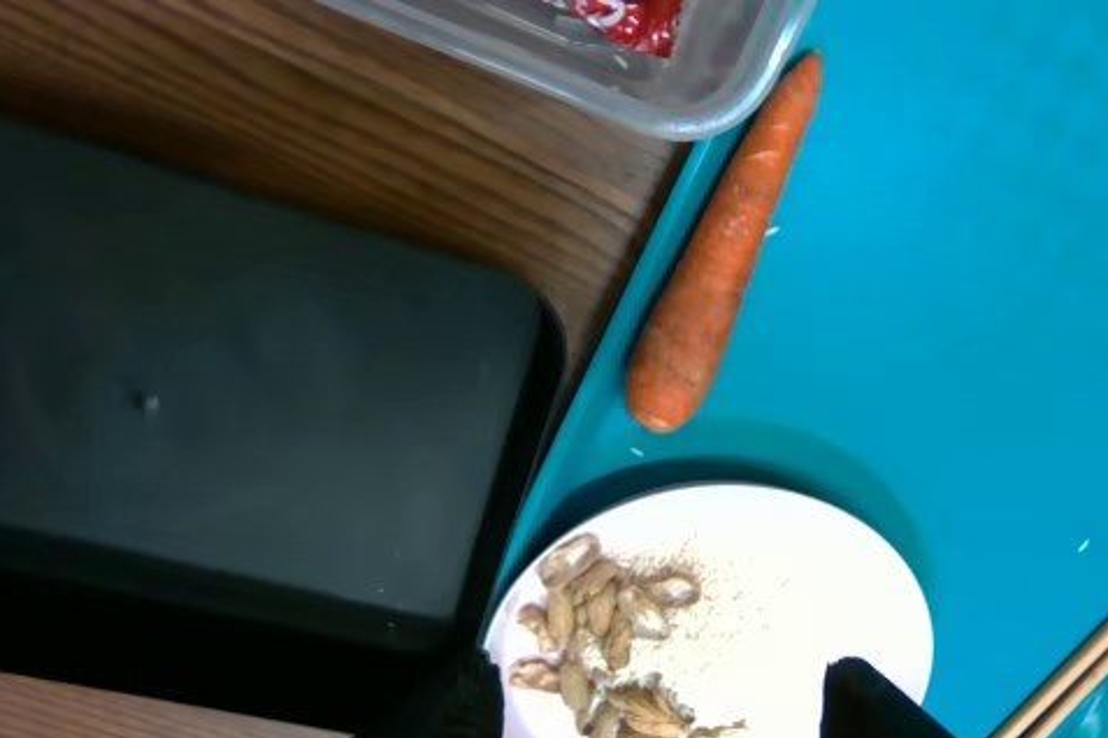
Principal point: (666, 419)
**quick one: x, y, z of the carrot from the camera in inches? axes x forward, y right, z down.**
(9.6, 0.3, -1.2)

